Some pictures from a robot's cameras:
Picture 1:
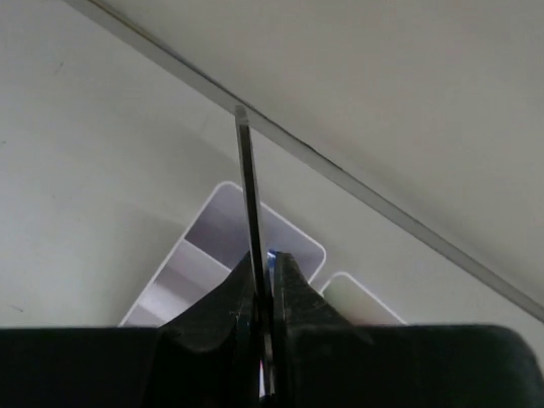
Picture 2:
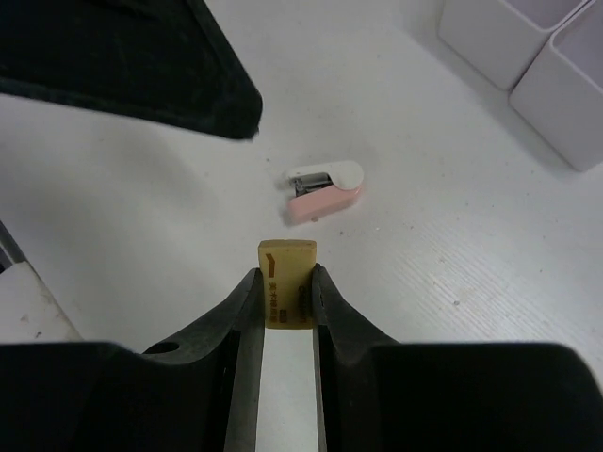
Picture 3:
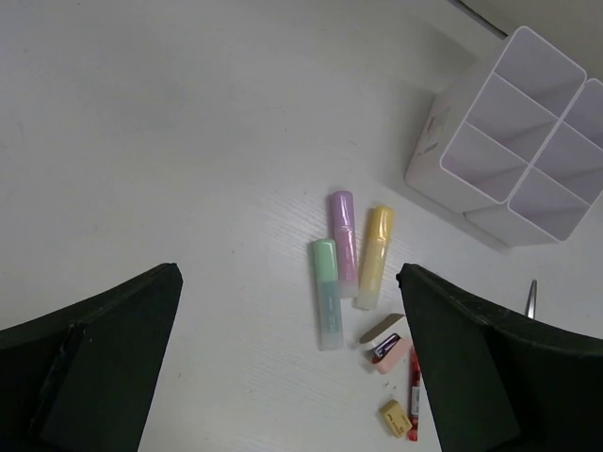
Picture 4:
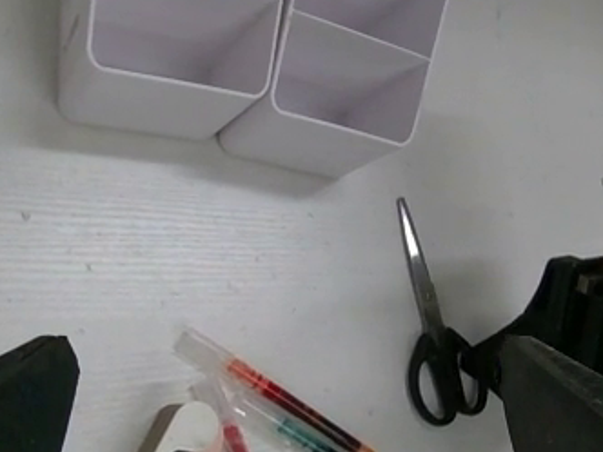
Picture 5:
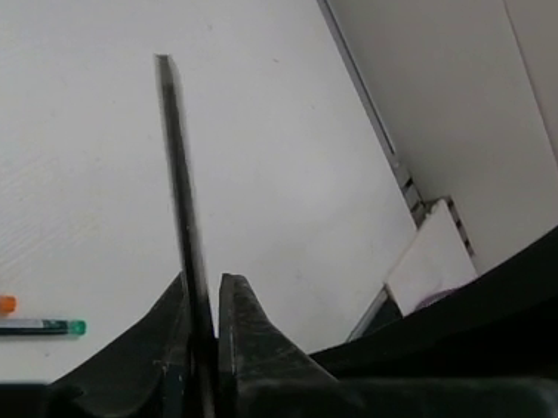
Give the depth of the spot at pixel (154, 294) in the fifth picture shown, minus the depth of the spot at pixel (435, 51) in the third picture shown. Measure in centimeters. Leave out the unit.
-10.2
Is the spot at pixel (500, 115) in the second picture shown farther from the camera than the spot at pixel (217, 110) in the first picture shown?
No.
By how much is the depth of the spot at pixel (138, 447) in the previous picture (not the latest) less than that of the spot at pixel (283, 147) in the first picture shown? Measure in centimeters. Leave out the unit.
10.4
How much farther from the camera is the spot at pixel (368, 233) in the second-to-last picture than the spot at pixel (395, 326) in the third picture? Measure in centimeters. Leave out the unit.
8.4
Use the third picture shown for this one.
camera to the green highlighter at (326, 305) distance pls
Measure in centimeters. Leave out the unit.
39.4
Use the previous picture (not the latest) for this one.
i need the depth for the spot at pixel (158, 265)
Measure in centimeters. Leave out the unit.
40.0
